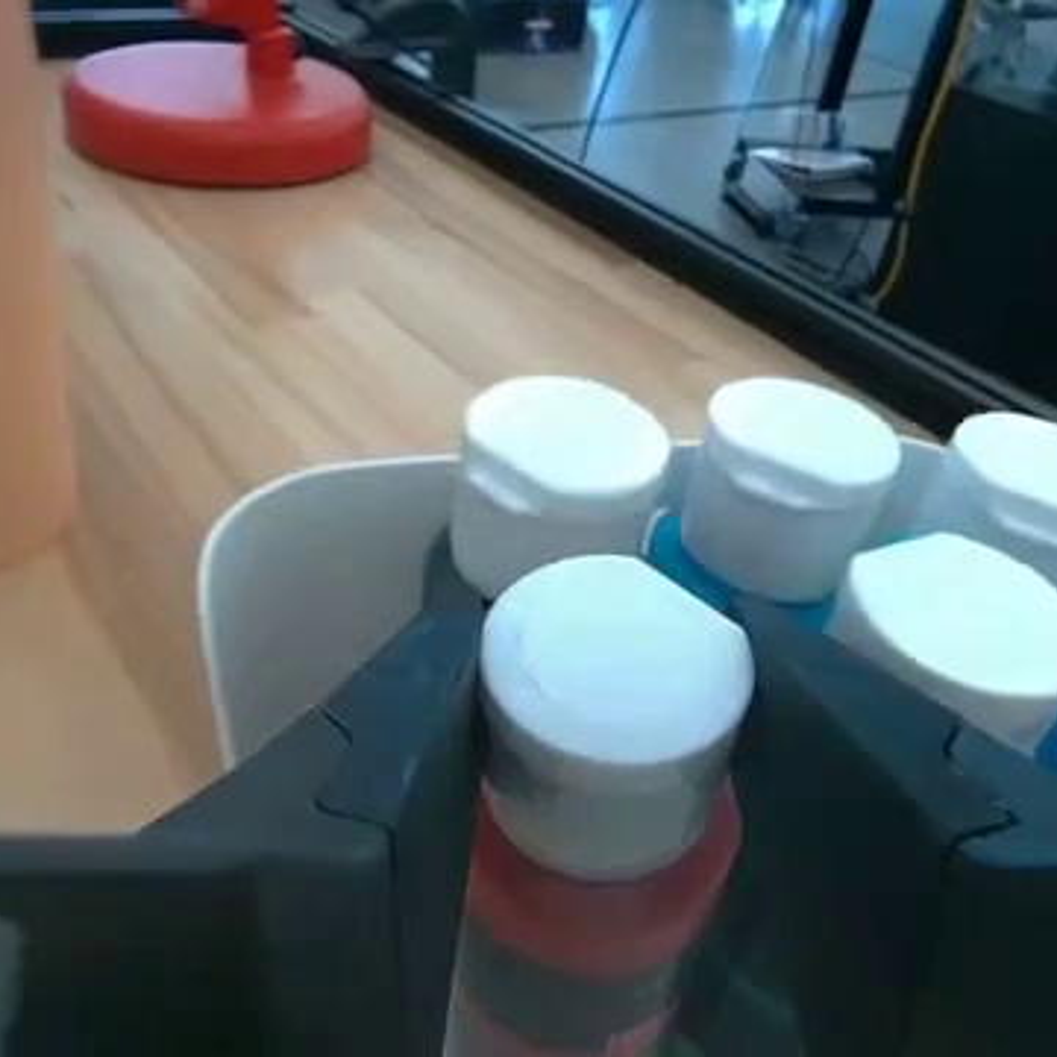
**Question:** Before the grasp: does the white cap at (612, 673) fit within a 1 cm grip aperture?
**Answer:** no

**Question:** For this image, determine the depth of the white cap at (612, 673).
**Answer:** 3.6 in

